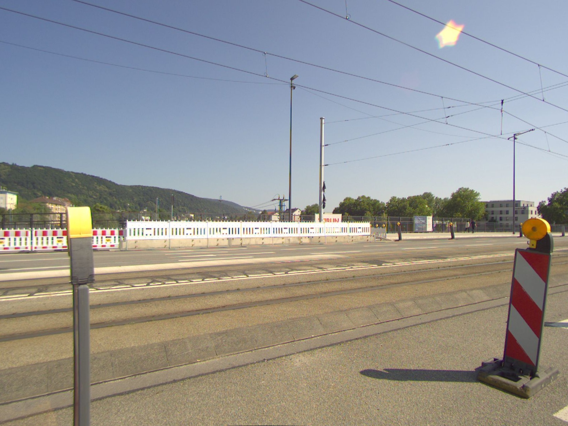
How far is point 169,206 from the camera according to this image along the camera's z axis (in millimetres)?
21867

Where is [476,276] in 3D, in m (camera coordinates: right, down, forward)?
(4.29, 1.37, 8.03)

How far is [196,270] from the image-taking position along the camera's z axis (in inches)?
328

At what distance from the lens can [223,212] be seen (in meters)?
29.2

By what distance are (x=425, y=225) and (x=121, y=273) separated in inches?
1636

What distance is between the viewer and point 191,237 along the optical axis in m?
19.2

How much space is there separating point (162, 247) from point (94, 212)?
10.4 metres

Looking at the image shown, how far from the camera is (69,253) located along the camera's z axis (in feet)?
46.7

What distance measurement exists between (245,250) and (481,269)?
935 centimetres

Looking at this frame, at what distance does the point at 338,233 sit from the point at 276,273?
700 inches

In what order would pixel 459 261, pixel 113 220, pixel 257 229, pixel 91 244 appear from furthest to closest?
1. pixel 113 220
2. pixel 257 229
3. pixel 91 244
4. pixel 459 261

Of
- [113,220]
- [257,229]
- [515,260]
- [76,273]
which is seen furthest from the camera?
[113,220]

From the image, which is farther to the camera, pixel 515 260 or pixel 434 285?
pixel 434 285

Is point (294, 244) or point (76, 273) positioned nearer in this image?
point (76, 273)

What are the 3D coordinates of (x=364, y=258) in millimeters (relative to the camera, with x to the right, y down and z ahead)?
(2470, 1359, 10987)

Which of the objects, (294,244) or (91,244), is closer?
(91,244)

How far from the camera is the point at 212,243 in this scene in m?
19.8

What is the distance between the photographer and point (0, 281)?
21.6 ft

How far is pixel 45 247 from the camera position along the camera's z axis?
1668cm

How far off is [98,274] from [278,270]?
406cm

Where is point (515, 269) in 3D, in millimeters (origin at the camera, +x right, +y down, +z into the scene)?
(2217, 522, 3468)

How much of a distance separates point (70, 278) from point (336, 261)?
6.92 metres

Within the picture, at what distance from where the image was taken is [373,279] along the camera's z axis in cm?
742
